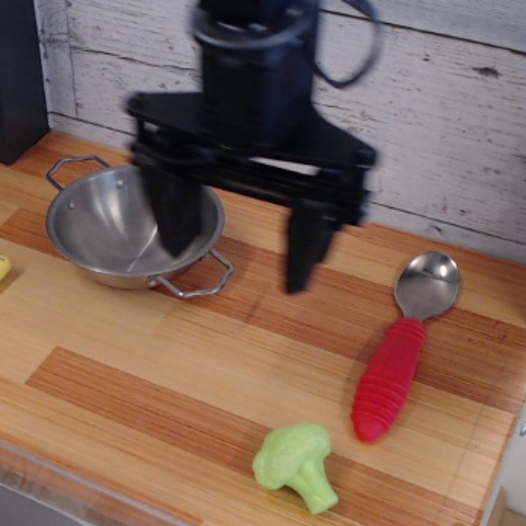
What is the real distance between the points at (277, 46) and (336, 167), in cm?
5.1
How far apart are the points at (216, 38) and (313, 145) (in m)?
0.057
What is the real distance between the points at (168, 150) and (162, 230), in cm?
3.8
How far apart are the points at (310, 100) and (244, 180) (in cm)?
4.0
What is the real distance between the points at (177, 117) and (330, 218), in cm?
7.1
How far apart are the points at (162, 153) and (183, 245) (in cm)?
4.8
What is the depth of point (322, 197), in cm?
34.0
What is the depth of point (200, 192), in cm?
39.6
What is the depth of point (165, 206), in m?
0.376
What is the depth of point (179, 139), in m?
0.368
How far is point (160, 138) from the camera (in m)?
0.364
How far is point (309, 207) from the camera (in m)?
0.340
